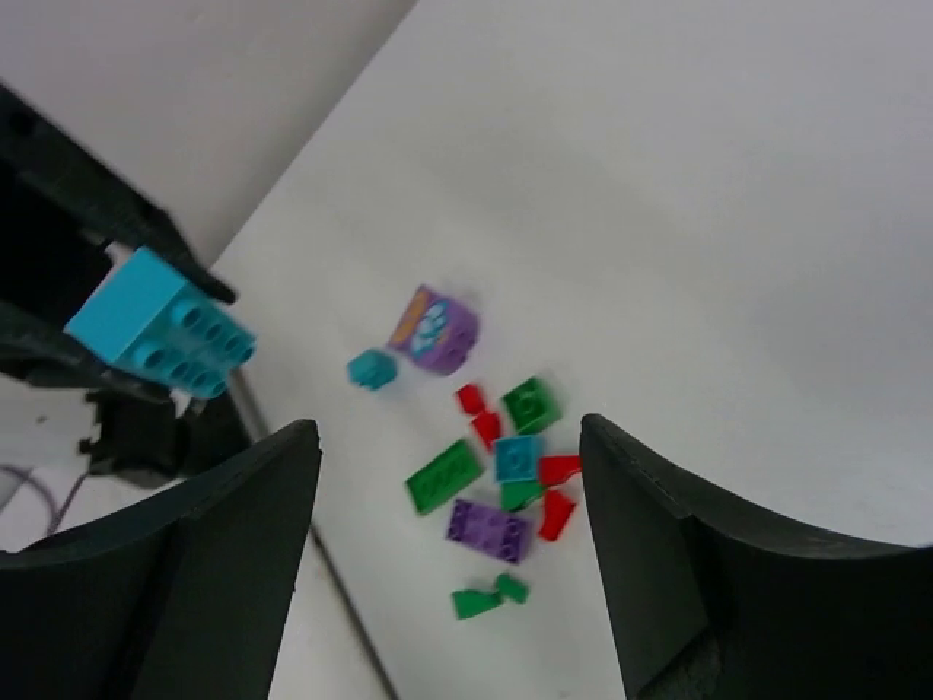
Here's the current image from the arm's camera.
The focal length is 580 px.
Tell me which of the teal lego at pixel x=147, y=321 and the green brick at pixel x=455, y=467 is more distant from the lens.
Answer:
The green brick, by depth.
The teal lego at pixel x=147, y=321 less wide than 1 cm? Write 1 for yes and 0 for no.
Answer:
0
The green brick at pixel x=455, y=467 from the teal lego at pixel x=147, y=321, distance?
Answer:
Somewhere around 31.5 cm.
